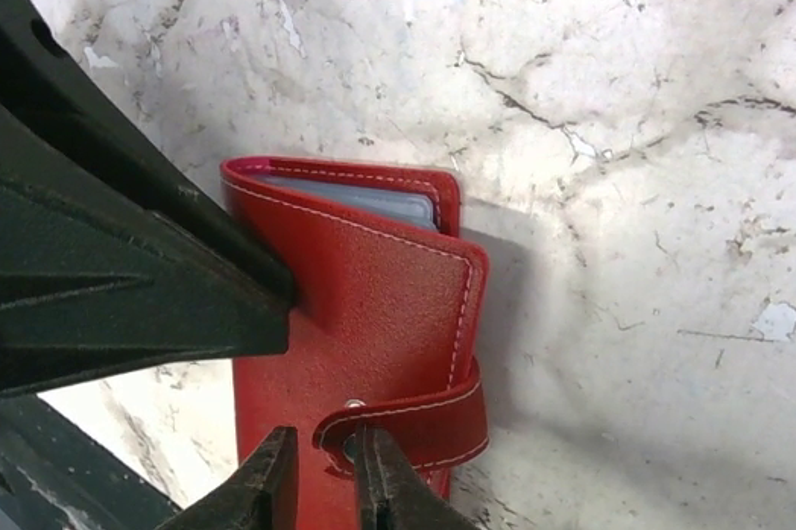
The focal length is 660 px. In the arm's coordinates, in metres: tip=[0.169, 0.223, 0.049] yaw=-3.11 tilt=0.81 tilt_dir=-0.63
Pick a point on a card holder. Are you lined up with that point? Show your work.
Card holder: pixel (379, 368)
Where the gripper would land if lowered vertically: (342, 431)
Offset right in the picture ≈ -0.002 m
Offset up in the picture ≈ 0.010 m
Picture right, in the arm's axes = (cos(yaw), sin(yaw)) = (cos(-3.11), sin(-3.11)) = (-1.000, -0.032)
Picture up, in the arm's axes = (-sin(yaw), cos(yaw)) = (0.032, -1.000)
Move = offset right × picture right + offset up × picture up = -0.002 × (-1.000, -0.032) + 0.010 × (0.032, -1.000) = (0.002, -0.010) m
Goal = tip + move = (0.169, 0.223) + (0.002, -0.010) = (0.171, 0.213) m
Length of the move = √(0.002² + (-0.010)²) = 0.010 m
Lined up (within 0.02 m)? 0.010 < 0.02, so yes
